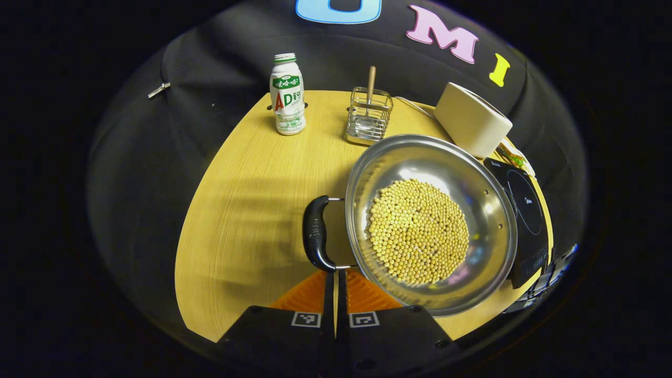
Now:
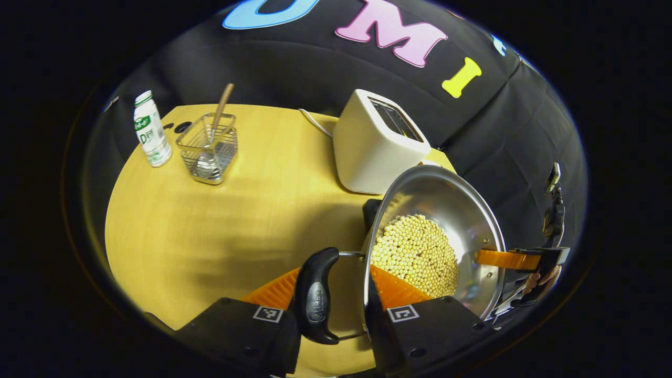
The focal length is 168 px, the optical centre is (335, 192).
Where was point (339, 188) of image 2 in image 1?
hidden
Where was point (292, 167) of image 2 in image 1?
hidden
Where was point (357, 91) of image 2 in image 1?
[452, 84]
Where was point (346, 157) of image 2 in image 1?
[462, 132]
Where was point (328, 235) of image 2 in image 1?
hidden
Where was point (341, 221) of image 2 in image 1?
hidden
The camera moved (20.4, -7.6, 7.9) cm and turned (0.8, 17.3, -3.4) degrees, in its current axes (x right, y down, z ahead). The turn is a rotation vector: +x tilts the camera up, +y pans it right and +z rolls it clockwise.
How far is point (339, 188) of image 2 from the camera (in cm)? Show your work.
In image 1: hidden, so can't triangulate
Depth by eye ≈ 34.7 cm
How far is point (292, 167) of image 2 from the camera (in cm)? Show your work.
In image 1: hidden, so can't triangulate
Depth by eye ≈ 33.4 cm
